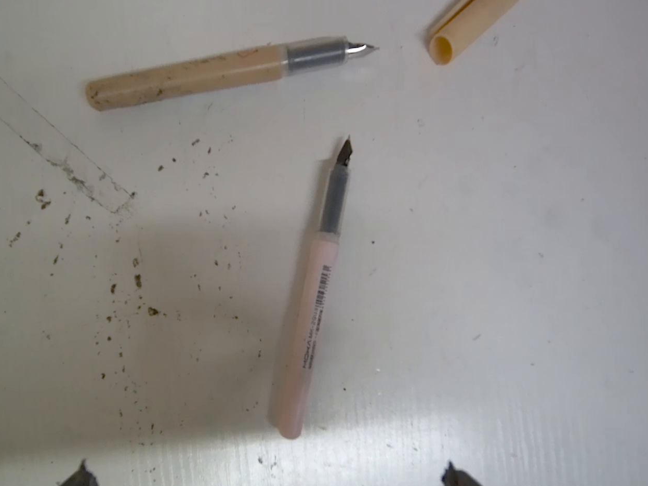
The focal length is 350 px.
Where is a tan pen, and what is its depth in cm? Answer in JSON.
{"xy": [205, 73], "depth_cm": 14.5}
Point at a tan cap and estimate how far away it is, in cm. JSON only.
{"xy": [475, 20], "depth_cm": 15.4}
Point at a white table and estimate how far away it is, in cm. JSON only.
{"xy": [530, 305], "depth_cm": 16.6}
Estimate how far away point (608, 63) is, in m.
0.170
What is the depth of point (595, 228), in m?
0.169
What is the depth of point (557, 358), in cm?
16.7
